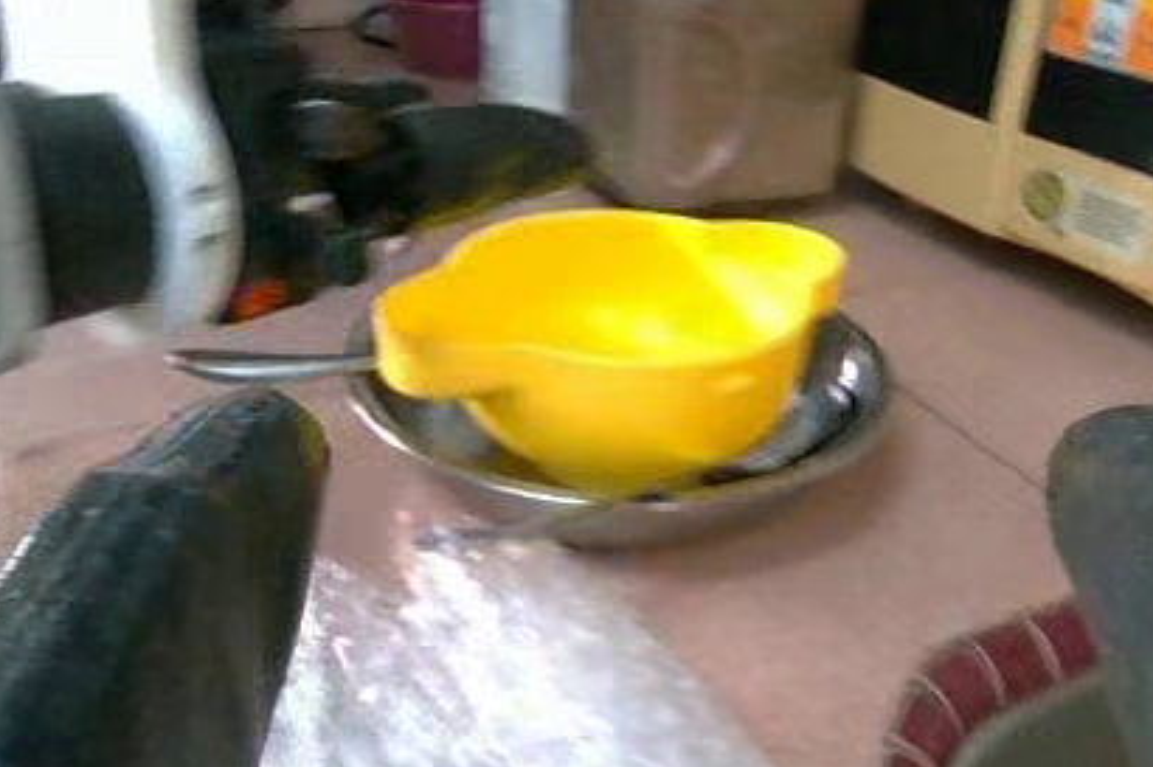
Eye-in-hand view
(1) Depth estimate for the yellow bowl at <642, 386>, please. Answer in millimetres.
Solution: 281
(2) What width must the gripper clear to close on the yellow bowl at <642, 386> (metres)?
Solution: 0.114
